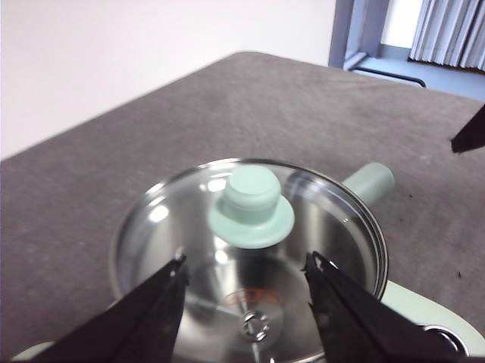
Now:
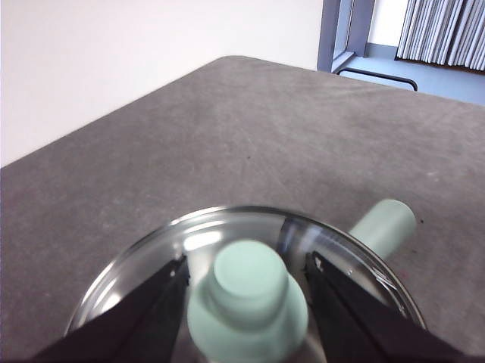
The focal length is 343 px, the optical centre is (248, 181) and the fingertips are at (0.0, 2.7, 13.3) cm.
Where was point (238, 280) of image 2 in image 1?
[246, 185]
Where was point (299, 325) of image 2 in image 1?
[288, 222]
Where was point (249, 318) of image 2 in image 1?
[252, 209]
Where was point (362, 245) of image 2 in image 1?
[343, 186]
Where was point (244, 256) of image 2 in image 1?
[251, 173]
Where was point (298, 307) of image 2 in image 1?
[287, 213]
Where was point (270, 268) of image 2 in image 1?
[268, 179]
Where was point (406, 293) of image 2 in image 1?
[377, 225]
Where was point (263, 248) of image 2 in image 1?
[264, 169]
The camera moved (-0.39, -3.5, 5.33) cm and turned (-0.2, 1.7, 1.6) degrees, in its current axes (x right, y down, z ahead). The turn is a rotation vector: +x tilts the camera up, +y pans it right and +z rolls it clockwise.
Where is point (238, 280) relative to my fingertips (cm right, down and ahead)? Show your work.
In image 1: (246, 185)
Lens distortion: small
Corrected for the turn = (246, 185) rotated by (0.2, -1.7, -1.6) degrees = (236, 184)
Disparity in y = 184 - 280 = -96 px
Pixels from centre = 184 - 181 = 3 px
Depth = (focal length * move down - pixels from centre * move ahead) / disparity = (343 * (-3.5) - 3 * 5.33) / (-96) = (-1200.5 - 15.99) / (-96) = -1216.49 / (-96) = 12.7 cm
Right of the camera = (x - centre x) * depth / focal length = (238 - 248) * 12.7 / 343 = -0.4 cm
Down from the camera = (y - centre y) * depth / focal length = (280 - 181) * 12.7 / 343 = 3.7 cm
Offset = (right, down, depth) - fingertips = (-0.4, 3.7, 12.7) - (0.0, 2.7, 13.3) = (-0.4, 1.0, -0.6) cm
Between the fingers? yes
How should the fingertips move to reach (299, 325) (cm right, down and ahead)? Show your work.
In image 1: (288, 222)
Lens distortion: small
Corrected for the turn = (288, 222) rotated by (0.2, -1.7, -1.6) degrees = (279, 220)
Disparity in y = 220 - 325 = -105 px
Pixels from centre = 220 - 181 = 39 px
Depth = (focal length * move down - pixels from centre * move ahead) / disparity = (343 * (-3.5) - 39 * 5.33) / (-105) = (-1200.5 - 207.87) / (-105) = -1408.37 / (-105) = 13.4 cm
Right of the camera = (x - centre x) * depth / focal length = (299 - 248) * 13.4 / 343 = 2.0 cm
Down from the camera = (y - centre y) * depth / focal length = (325 - 181) * 13.4 / 343 = 5.6 cm
Offset = (right, down, depth) - fingertips = (2.0, 5.6, 13.4) - (0.0, 2.7, 13.3) = (2.0, 2.9, 0.1) cm
Between the fingers? no
